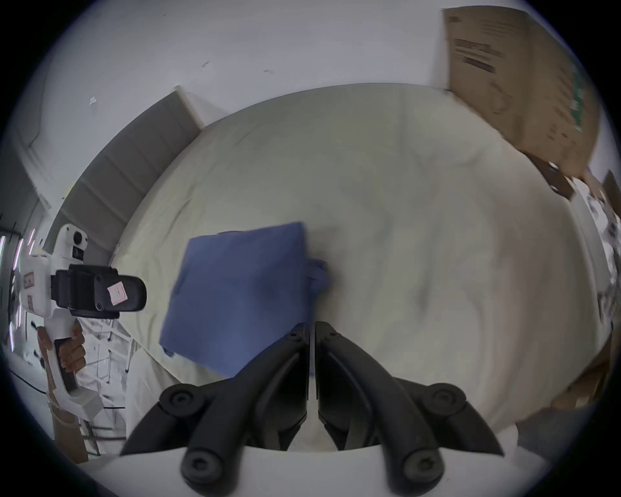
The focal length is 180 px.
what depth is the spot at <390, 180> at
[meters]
About 0.267 m
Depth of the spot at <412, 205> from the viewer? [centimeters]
About 23.3 cm
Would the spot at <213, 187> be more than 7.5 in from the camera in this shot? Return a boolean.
True
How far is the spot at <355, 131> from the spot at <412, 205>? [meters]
About 0.257 m
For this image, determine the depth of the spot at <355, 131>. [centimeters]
About 36.8 cm
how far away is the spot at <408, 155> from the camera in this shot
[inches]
About 11.3 in
